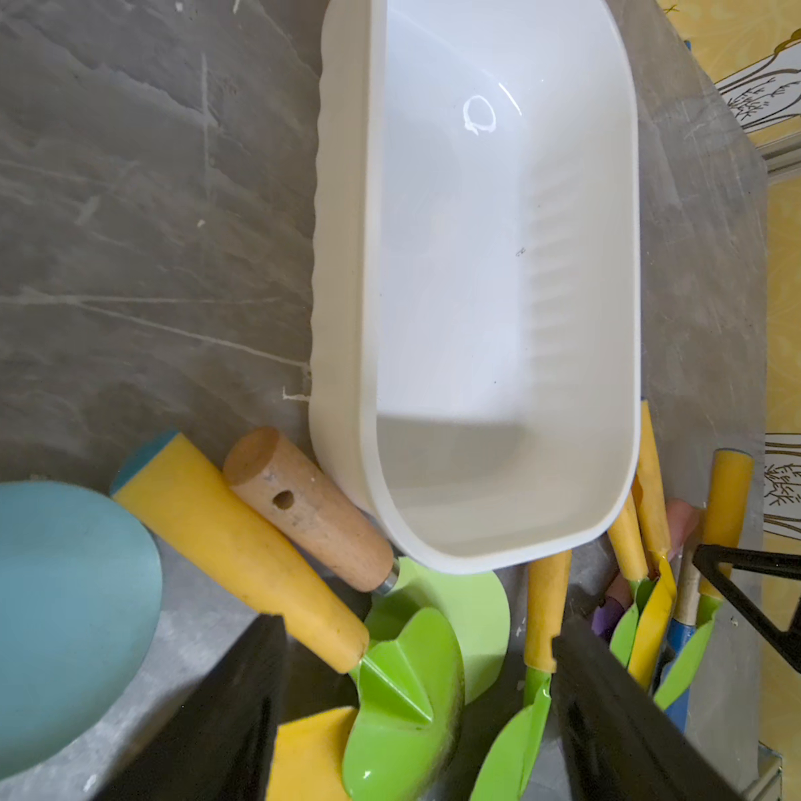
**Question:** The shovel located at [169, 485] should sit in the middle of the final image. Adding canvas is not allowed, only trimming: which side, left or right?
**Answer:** right

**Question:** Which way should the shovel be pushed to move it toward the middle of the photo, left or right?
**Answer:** right

